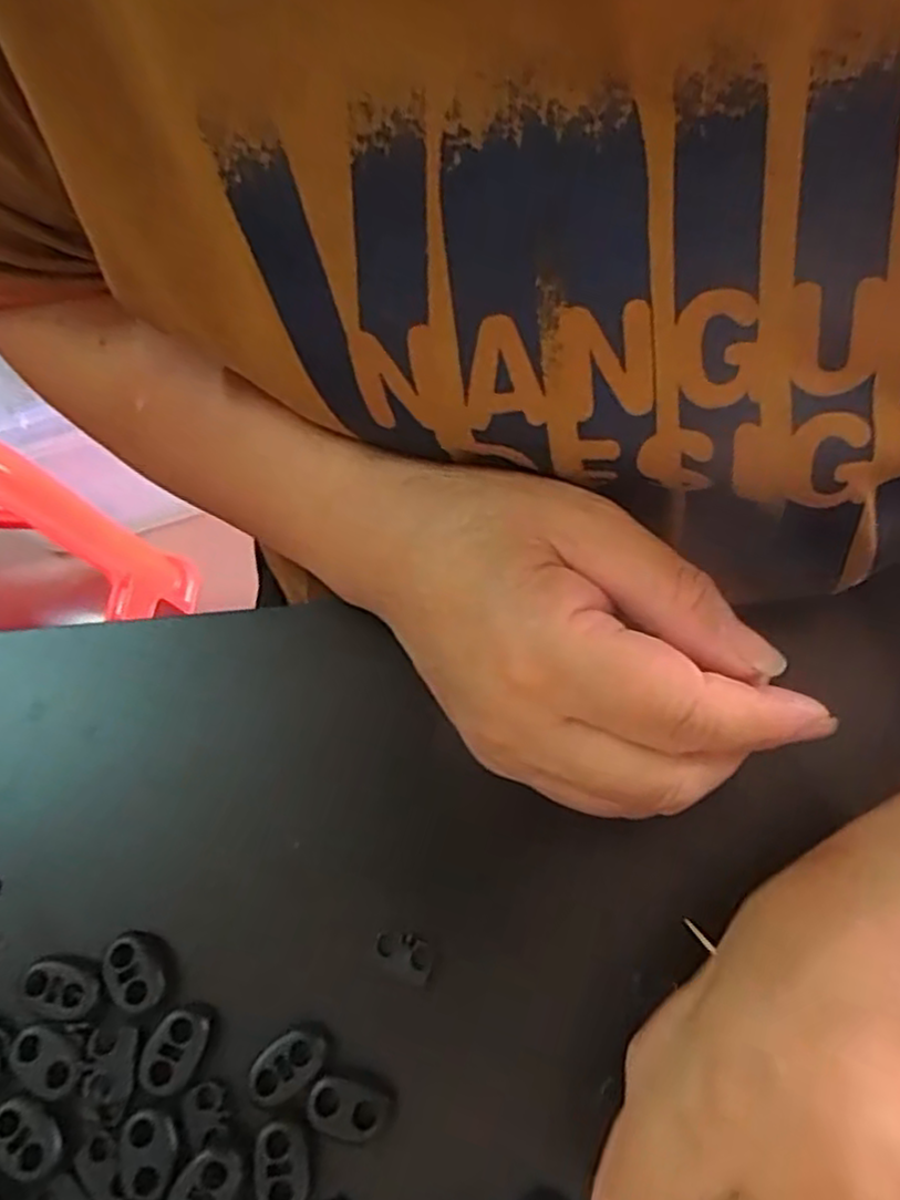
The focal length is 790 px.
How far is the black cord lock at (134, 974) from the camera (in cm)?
21.3
